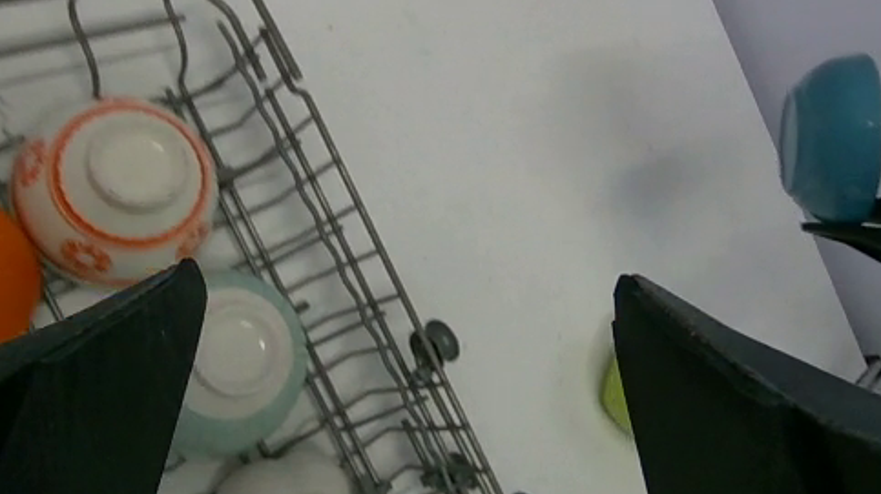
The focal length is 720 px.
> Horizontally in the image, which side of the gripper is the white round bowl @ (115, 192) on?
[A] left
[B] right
A
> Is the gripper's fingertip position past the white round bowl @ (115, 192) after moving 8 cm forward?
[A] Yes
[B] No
B
